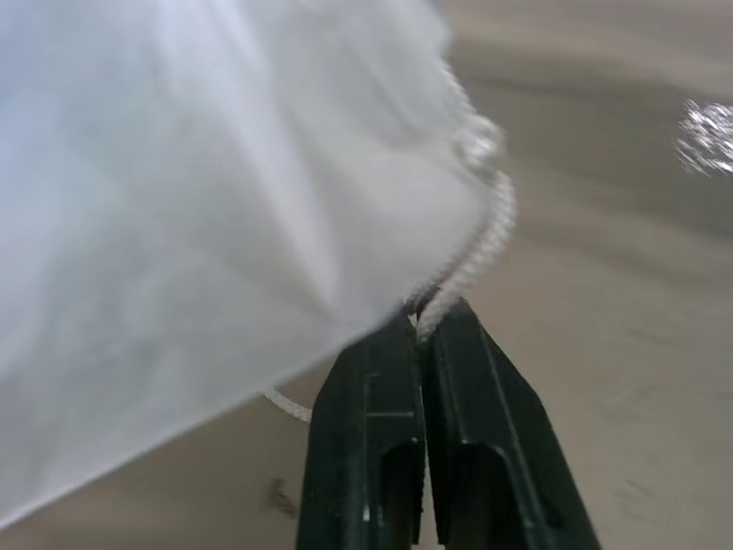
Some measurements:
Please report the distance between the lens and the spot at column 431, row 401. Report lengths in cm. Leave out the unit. 7.0
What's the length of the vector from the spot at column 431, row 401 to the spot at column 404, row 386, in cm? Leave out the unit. 0.8
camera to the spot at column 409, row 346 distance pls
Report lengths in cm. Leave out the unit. 7.0
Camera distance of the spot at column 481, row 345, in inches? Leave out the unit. 2.8
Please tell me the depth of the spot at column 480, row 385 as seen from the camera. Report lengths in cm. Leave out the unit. 6.5
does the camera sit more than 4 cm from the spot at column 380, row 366 Yep
